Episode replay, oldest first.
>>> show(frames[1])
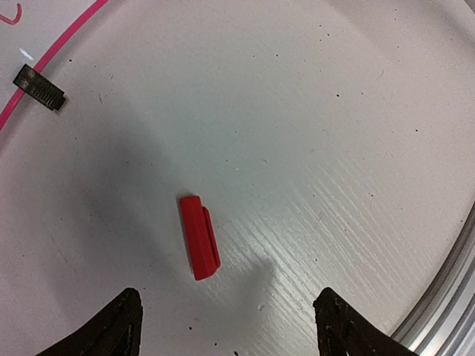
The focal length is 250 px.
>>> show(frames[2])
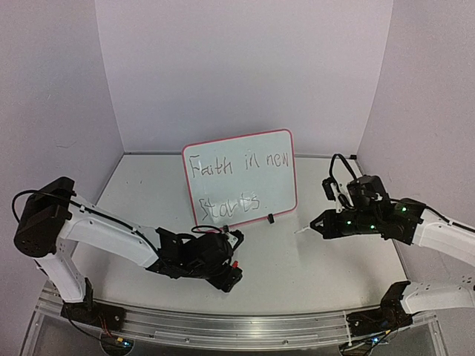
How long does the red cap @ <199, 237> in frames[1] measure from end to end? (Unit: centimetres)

Approx. 4 centimetres.

